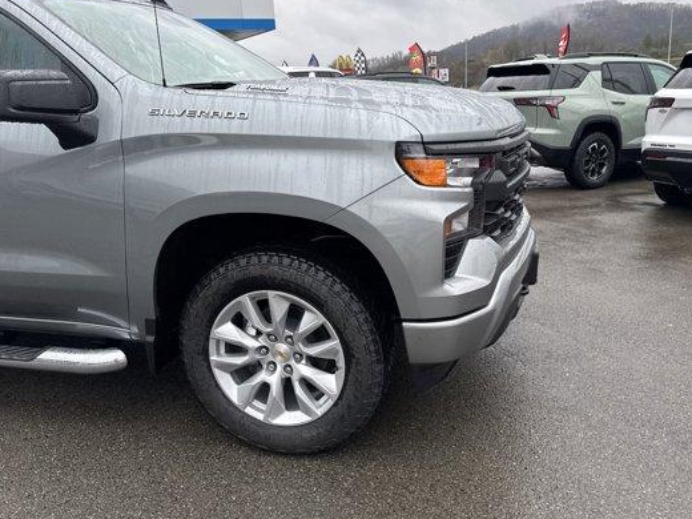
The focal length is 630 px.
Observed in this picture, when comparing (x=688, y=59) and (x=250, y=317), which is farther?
(x=688, y=59)

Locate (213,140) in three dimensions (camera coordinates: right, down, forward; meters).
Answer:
(-0.49, -0.44, 2.34)

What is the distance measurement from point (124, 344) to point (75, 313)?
245mm

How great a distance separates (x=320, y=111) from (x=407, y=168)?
39 cm

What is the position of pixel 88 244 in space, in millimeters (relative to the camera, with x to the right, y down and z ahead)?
(-1037, -63, 2553)

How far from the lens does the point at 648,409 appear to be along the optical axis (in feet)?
9.40

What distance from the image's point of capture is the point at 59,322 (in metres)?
2.75

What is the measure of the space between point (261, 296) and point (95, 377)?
1.40 meters

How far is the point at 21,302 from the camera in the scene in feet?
9.02

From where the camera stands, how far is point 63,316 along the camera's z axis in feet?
8.97

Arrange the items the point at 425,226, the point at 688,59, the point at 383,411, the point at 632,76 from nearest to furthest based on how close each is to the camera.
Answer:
1. the point at 425,226
2. the point at 383,411
3. the point at 688,59
4. the point at 632,76

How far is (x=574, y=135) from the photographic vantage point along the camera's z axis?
820 cm

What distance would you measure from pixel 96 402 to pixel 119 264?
91 centimetres

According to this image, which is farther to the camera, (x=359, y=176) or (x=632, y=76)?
(x=632, y=76)

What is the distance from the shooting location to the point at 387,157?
2.22 meters

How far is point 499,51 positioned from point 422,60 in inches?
868

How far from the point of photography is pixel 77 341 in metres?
2.77

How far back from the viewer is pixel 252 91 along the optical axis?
2494 mm

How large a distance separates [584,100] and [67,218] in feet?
24.1

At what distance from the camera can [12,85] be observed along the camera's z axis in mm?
2269

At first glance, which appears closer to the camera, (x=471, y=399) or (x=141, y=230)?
(x=141, y=230)

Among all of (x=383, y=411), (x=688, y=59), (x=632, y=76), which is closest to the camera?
(x=383, y=411)

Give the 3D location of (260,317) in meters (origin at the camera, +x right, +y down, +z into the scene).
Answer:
(-0.34, 0.23, 2.49)
